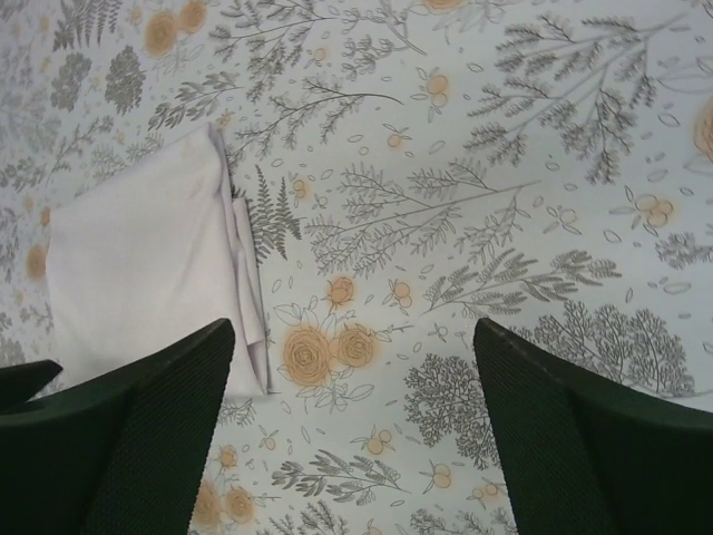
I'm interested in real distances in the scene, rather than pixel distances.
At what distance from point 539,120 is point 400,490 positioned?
0.24 m

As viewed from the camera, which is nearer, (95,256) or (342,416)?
(342,416)

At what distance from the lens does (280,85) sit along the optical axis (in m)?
0.33

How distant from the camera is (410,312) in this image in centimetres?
28.0

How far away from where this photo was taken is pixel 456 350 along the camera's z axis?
0.27 m

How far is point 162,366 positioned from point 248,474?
0.924ft

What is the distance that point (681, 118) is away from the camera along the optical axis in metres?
0.21

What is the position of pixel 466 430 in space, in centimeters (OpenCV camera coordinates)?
(6.6, 9.6, 26.4)

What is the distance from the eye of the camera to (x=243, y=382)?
32.9 centimetres

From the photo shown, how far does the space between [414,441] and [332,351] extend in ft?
0.26

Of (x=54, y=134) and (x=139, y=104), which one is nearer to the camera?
(x=139, y=104)

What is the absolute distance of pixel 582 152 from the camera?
234 millimetres

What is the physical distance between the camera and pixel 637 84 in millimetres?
222

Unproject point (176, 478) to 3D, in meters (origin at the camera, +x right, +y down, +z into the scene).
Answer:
(-0.043, 0.049, 0.104)

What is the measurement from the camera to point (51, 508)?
0.07 m

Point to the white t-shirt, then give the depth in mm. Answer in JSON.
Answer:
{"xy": [146, 269], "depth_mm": 370}

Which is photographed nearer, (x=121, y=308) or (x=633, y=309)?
(x=633, y=309)

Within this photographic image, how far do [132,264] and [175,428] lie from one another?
319mm
